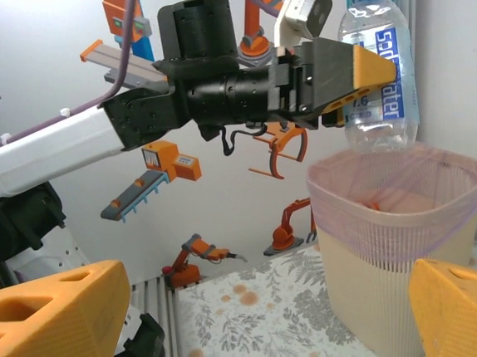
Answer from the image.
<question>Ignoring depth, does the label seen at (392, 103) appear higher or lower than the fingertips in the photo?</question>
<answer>Higher.</answer>
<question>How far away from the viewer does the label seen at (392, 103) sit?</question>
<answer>About 26.3 centimetres.</answer>
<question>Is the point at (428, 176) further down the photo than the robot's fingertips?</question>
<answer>No.</answer>
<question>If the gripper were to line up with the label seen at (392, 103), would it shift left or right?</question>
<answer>Right.</answer>
